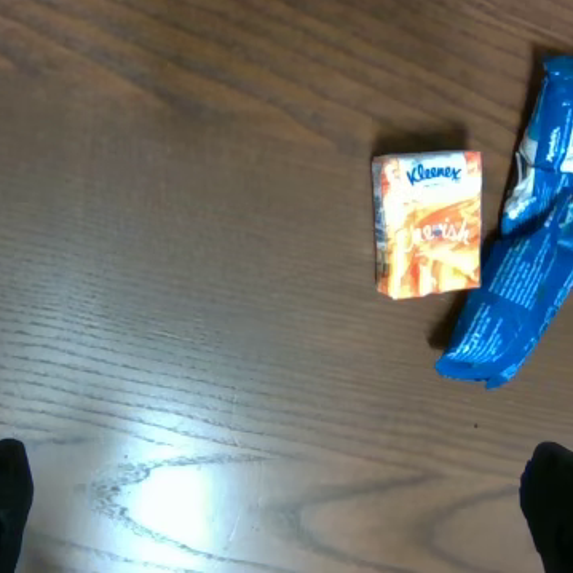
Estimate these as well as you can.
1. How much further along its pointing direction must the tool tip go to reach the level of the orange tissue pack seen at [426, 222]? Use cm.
Roughly 18 cm ahead of the tips.
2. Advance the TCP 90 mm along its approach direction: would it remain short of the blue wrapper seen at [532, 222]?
Yes.
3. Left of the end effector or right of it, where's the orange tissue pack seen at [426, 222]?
Going by the photo, right.
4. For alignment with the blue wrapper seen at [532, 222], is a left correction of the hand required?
No.
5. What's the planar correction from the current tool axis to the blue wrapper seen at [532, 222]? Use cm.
Shift 14 cm to the right and 2 cm down.
